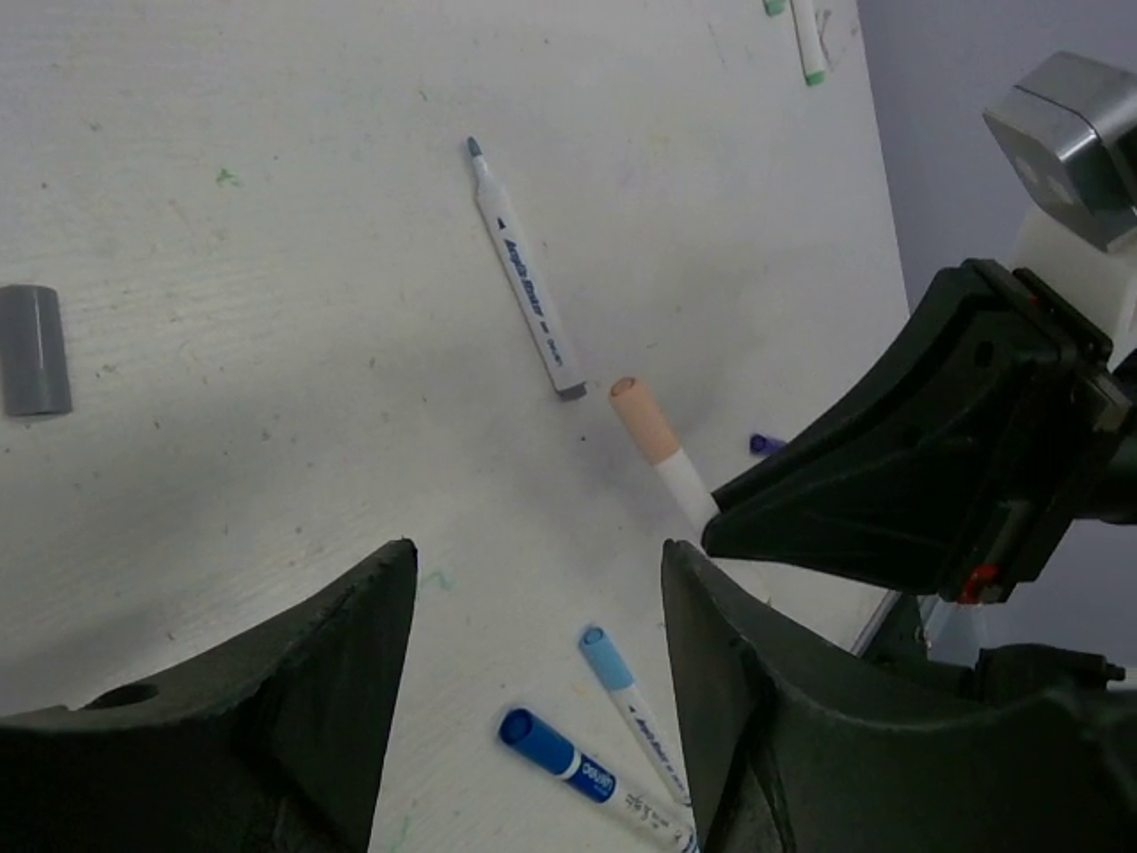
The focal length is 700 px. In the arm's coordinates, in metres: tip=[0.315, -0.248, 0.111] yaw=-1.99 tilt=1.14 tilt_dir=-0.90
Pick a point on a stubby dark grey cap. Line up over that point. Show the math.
Stubby dark grey cap: pixel (32, 359)
Spot straight below the gripper: (322, 529)
Error right in the picture ≈ -0.078 m
Error up in the picture ≈ 0.043 m
Picture right, in the arm's axes = (cos(yaw), sin(yaw)) = (cos(-1.99), sin(-1.99)) = (-0.407, -0.913)
Picture up, in the arm's axes = (-sin(yaw), cos(yaw)) = (0.913, -0.407)
Move = error right · picture right + error up · picture up = -0.078 · (-0.407, -0.913) + 0.043 · (0.913, -0.407) = (0.071, 0.054) m
New position = tip + move = (0.315, -0.248) + (0.071, 0.054) = (0.386, -0.194) m
Length of the move = √(0.071² + 0.054²) = 0.089 m
Lined up to begin with (within 0.02 m)? 0.089 ≥ 0.02, so no
